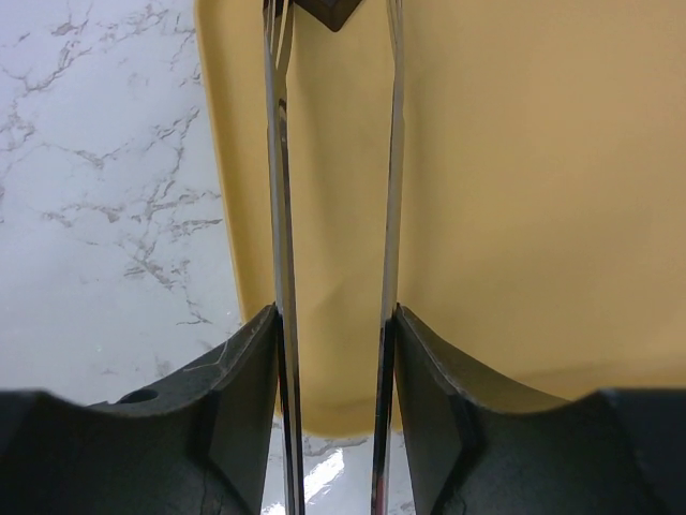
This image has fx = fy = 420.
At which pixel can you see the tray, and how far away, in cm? (515,161), 18 centimetres
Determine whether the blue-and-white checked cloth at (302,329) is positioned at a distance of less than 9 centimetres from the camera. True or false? I can't see the blue-and-white checked cloth here.
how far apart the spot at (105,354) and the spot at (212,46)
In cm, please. 15 centimetres.
